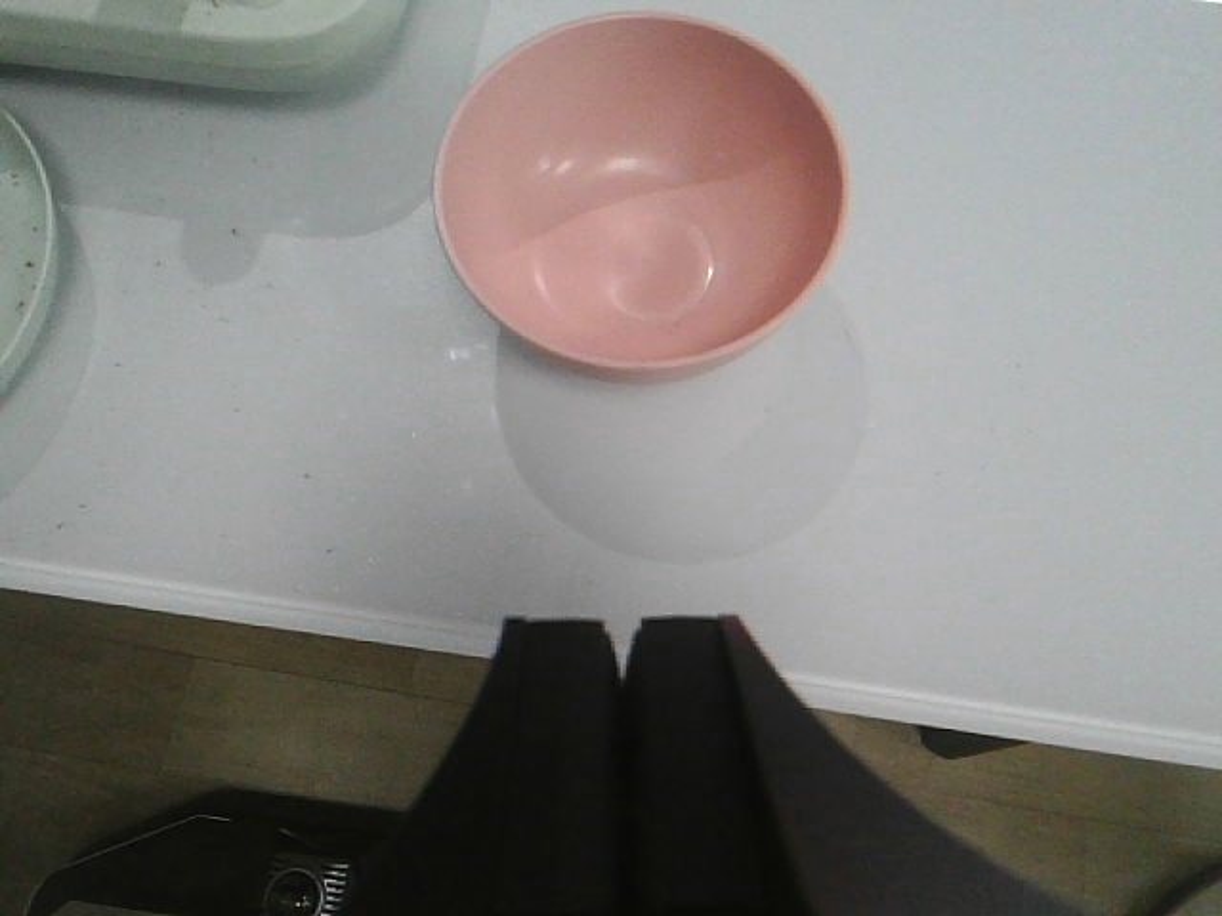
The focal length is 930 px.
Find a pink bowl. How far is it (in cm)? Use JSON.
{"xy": [638, 189], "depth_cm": 36.2}
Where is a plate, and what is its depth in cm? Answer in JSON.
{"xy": [27, 210], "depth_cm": 36.3}
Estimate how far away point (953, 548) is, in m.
0.32
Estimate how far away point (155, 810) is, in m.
1.01
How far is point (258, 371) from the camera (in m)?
0.35
